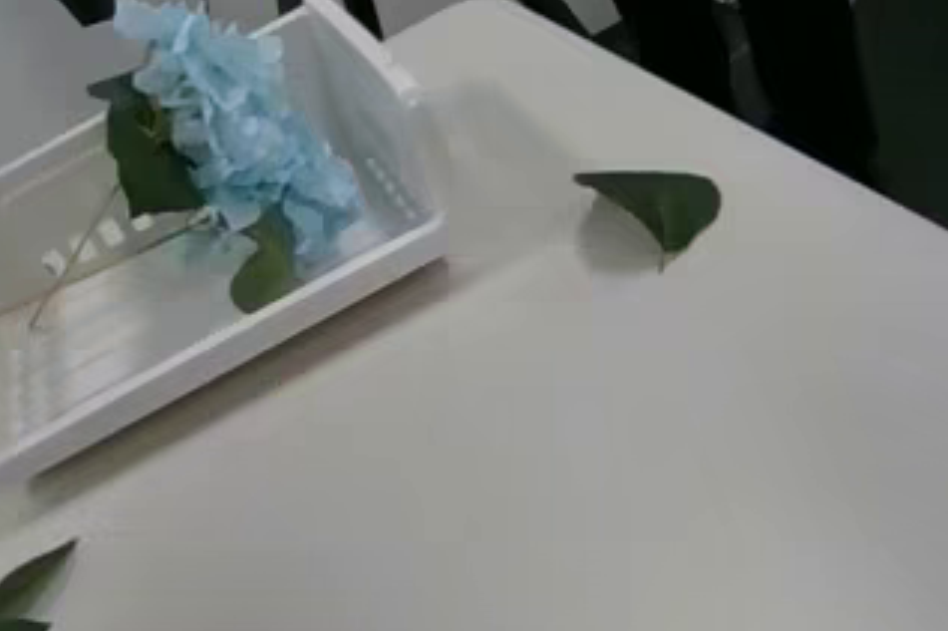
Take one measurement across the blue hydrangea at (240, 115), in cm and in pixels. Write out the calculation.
True size ≈ 18.8 cm
Edges: (172, 5), (324, 252)
Size in pixels = √((324 - 172)² + (252 - 5)²) = 290 px
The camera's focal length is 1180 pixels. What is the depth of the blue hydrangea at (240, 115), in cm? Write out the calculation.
Depth = focal length × true size / size in pixels = 1180 × 18.8 / 290 = 76.5 cm
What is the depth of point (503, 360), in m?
0.660
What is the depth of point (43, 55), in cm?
234.3
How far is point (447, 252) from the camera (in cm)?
73.2
